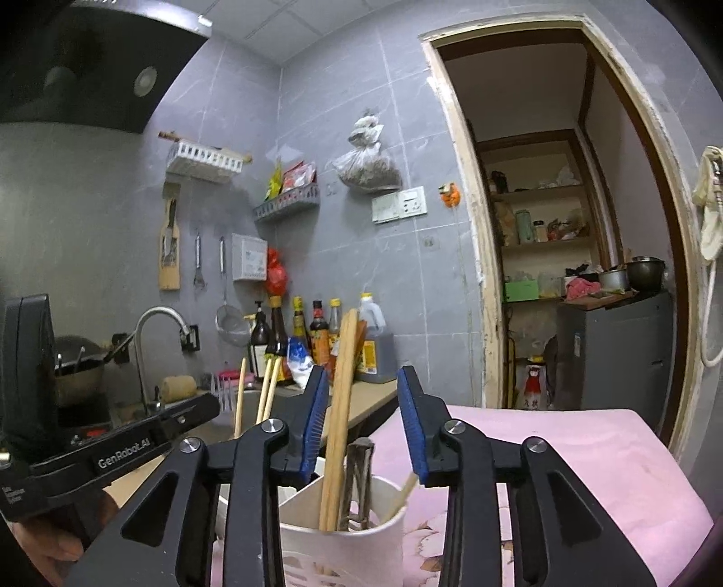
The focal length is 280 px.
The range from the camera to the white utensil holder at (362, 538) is 89 mm.
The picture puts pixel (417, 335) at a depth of 775 mm.
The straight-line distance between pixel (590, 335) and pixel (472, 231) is 638 mm.
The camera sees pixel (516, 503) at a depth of 54 mm.
